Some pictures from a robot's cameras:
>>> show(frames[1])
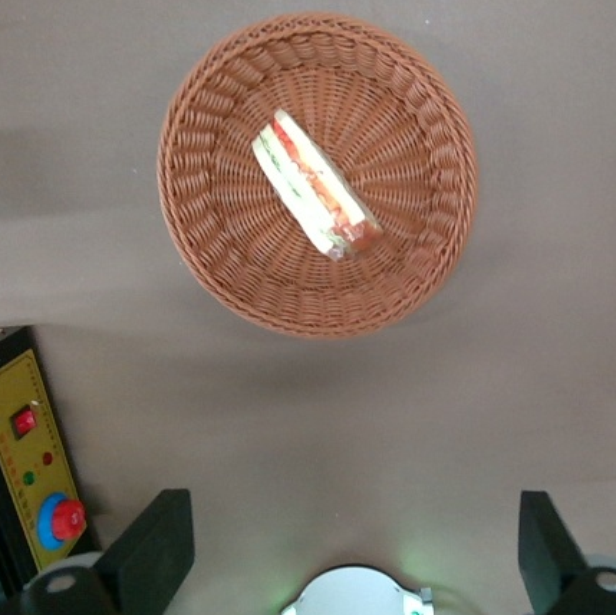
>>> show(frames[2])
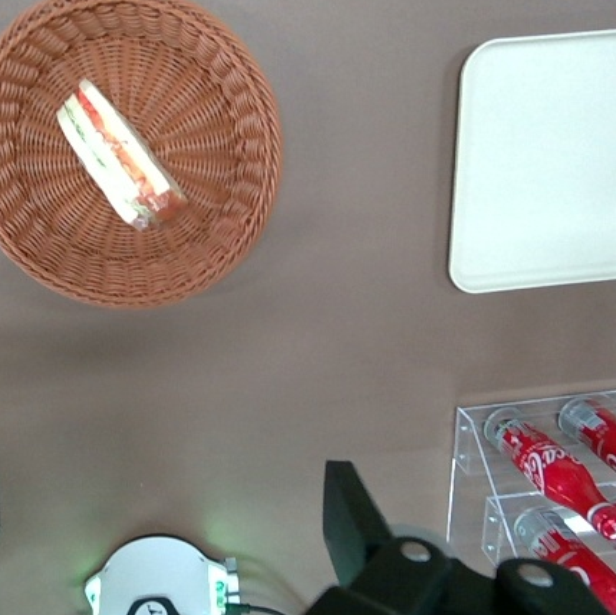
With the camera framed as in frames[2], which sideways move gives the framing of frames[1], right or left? Left
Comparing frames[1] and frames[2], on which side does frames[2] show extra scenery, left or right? Right
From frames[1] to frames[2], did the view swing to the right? Yes
